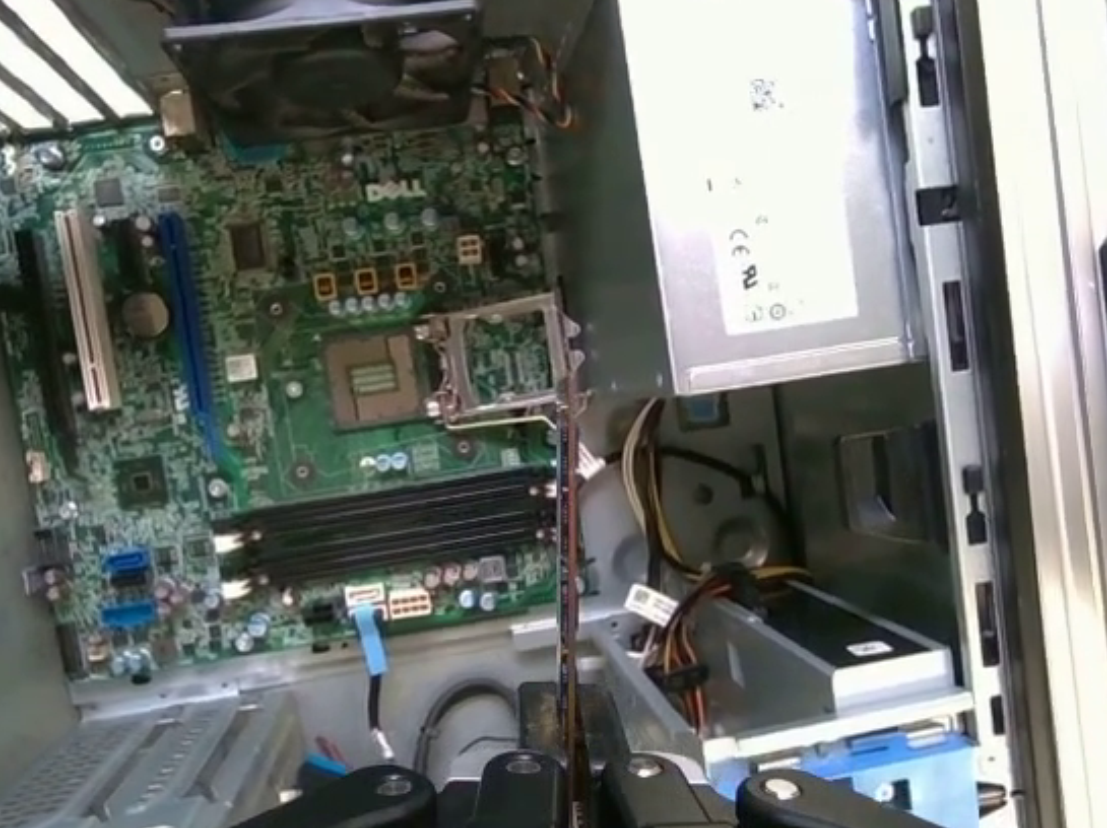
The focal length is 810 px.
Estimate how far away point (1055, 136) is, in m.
0.42
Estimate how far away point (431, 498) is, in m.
0.37
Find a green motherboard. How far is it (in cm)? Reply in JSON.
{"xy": [289, 346], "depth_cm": 36.5}
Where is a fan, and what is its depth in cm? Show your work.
Location: (315, 47)
Edges: (173, 55), (478, 55)
Span in pixels = 478 - 173 = 305 px
Actual span ≈ 9.3 cm
Depth = focal length × actual span / span in pixels = 810 × 9.3 / 305 = 24.7 cm
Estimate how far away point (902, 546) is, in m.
0.28
